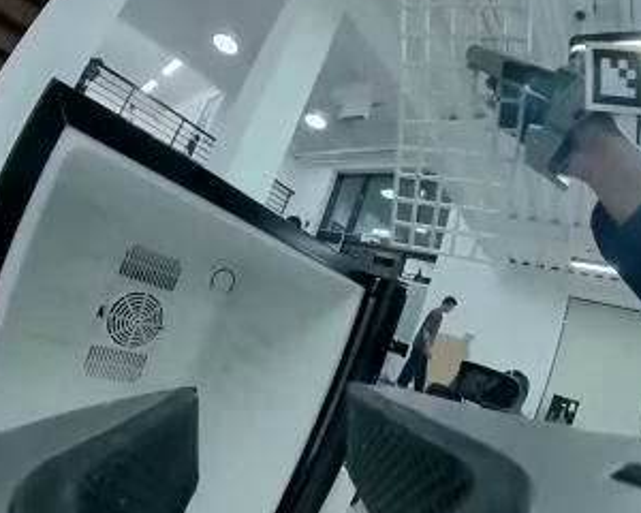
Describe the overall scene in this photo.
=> The view is tilted and shows the pale, empty inside of a box-like appliance with a dark frame and a round vent on its back wall. Behind it is a bright indoor space with white walls, ceiling lights and a person standing in the background. At the upper right, an arm reaches in beside a white wire rack and a device bearing a black-and-white square marker.
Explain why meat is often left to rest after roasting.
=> Resting lets the juices settle back through the meat, so less runs out when it is cut.
Can you tell how far the point at (x=229, y=253) is from the camera?
=> I'd estimate 19.9 in.
More than 10 in between the camera and the fridge at (x=157, y=315)? Write 1 for yes and 0 for no.
=> 1
Please report the distance between the lens and the point at (x=327, y=20).
=> About 55.6 in from the camera.
Is the point at (x=283, y=82) more in the foreground than the point at (x=287, y=340)? Write 1 for yes and 0 for no.
=> 0
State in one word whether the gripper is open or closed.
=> Open
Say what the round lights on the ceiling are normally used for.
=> Lighting up the room
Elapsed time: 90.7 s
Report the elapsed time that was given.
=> 90.7 s
